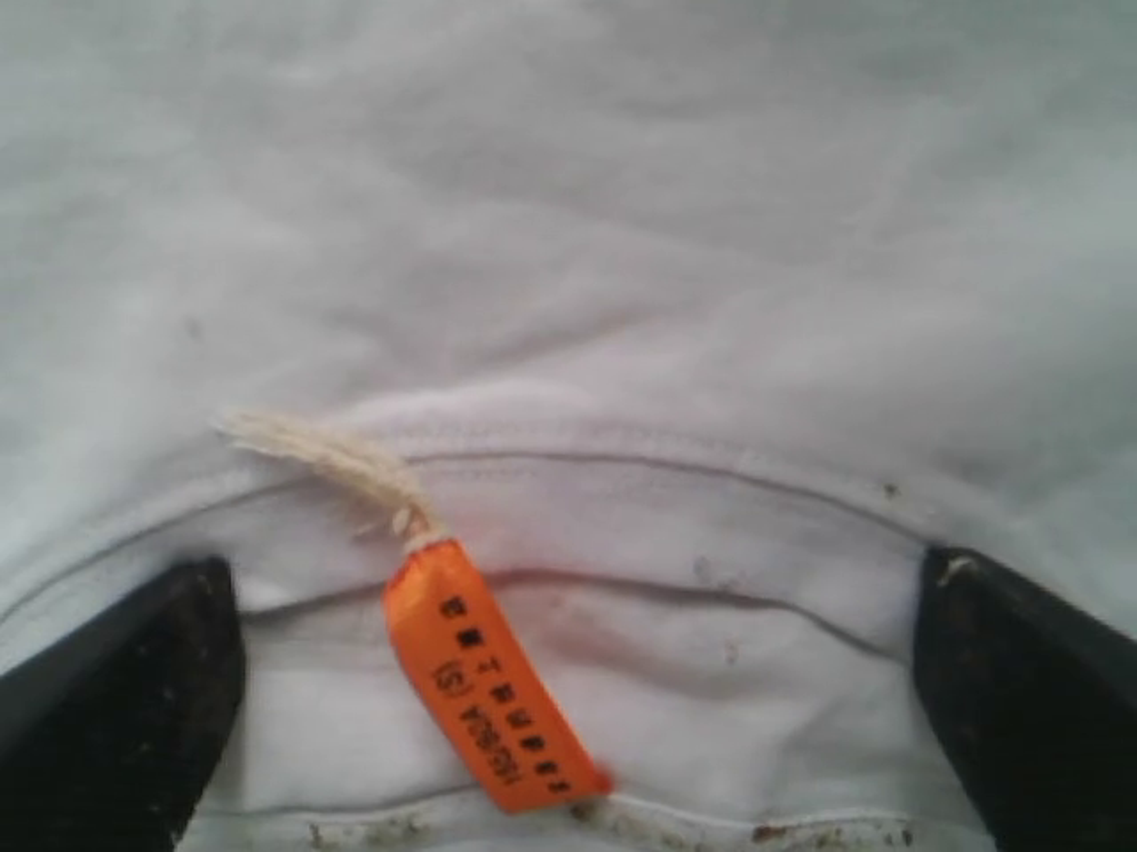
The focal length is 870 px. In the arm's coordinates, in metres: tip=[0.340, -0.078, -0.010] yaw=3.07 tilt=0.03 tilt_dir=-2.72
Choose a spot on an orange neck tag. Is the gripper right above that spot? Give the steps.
Orange neck tag: pixel (477, 698)
Going straight down, the gripper lands at: (576, 606)
Error right in the image ≈ -0.013 m
Error up in the image ≈ -0.003 m
Image right, in the arm's axes = (cos(yaw), sin(yaw)) = (cos(3.07), sin(3.07)) = (-0.997, 0.072)
Image up, in the arm's axes = (-sin(yaw), cos(yaw)) = (-0.072, -0.997)
Move = error right × image right + error up × image up = -0.013 × (-0.997, 0.072) + (-0.003) × (-0.072, -0.997) = (0.013, 0.002) m
Goal = tip + move = (0.340, -0.078) + (0.013, 0.002) = (0.353, -0.076) m
Distance to move = √(0.013² + 0.002²) = 0.013 m
Lined up (within 0.02 m)? 0.013 < 0.02, so yes
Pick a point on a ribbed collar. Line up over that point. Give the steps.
Ribbed collar: pixel (747, 489)
Going straight down, the gripper lands at: (576, 606)
Error right in the image ≈ 0.023 m
Error up in the image ≈ 0.018 m
Image right, in the arm's axes = (cos(yaw), sin(yaw)) = (cos(3.07), sin(3.07)) = (-0.997, 0.072)
Image up, in the arm's axes = (-sin(yaw), cos(yaw)) = (-0.072, -0.997)
Move = error right × image right + error up × image up = 0.023 × (-0.997, 0.072) + 0.018 × (-0.072, -0.997) = (-0.024, -0.016) m
Goal = tip + move = (0.340, -0.078) + (-0.024, -0.016) = (0.316, -0.094) m
Distance to move = √((-0.024)² + (-0.016)²) = 0.029 m
Lined up to begin with (within 0.02 m)? 0.029 ≥ 0.02, so no
